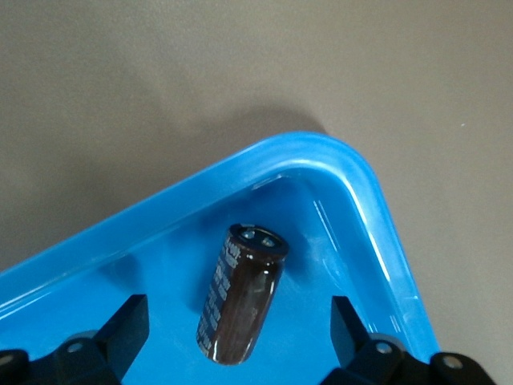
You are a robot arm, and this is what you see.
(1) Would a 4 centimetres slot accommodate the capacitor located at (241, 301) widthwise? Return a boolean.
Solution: true
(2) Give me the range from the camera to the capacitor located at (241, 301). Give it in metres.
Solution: 0.134 metres
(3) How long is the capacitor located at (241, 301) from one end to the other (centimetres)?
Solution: 6.6 centimetres
